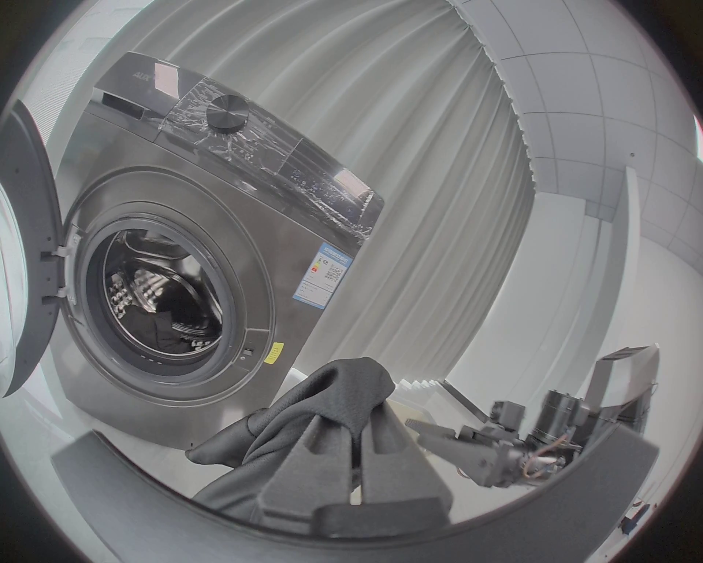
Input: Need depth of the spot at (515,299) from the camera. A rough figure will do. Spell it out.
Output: One hundred seventy-seven centimetres
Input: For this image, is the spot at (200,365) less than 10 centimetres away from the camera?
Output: Nope
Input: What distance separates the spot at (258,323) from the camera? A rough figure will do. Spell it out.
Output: Thirty-one centimetres
